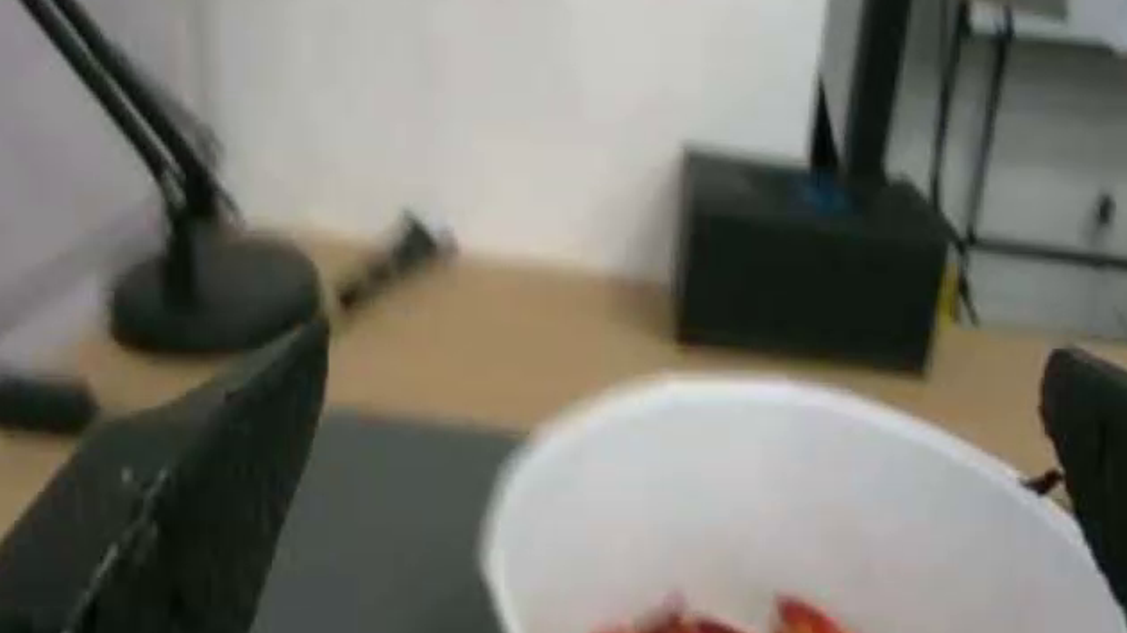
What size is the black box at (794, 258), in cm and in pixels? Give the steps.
Physical span ≈ 20.4 cm
Endpoints: (679, 244), (949, 278)
Span in pixels = sqrt((949 - 679)^2 + (278 - 244)^2) = 272 px
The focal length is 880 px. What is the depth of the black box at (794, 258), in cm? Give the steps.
Depth = focal length * physical span / span in pixels = 880 * 20.4 / 272 = 66.0 cm
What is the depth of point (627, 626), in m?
0.383
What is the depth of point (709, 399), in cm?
39.3
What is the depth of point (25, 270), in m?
0.776
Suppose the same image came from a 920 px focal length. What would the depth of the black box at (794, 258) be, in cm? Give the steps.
Depth = focal length * physical span / span in pixels = 920 * 20.4 / 272 = 69.0 cm
